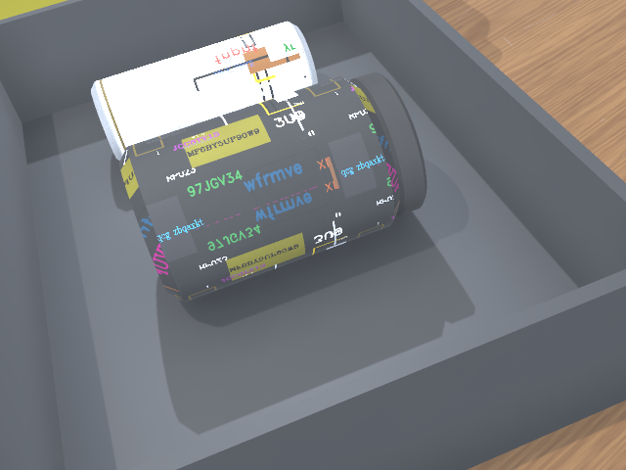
Operator: Estimate how far the jar @ column 274, row 182 lies from the can @ column 202, row 84 in the physical scene. I need it in cm.
Robot: 14.3 centimeters
Operator: Now find how far the point at column 584, row 105 is from the point at column 334, row 66. I need it in cm.
Robot: 17.4 centimeters
Operator: Compute the depth of the point at column 131, row 195 in camera coordinates. I need it in cm.
Robot: 35.6 centimeters
Operator: From this vantage point, how far off is the jar @ column 274, row 182? I need it in cm.
Robot: 35.7 centimeters
Operator: Next, the distance between the point at column 290, row 464 and the point at column 131, row 195. I need it in cm.
Robot: 15.0 centimeters
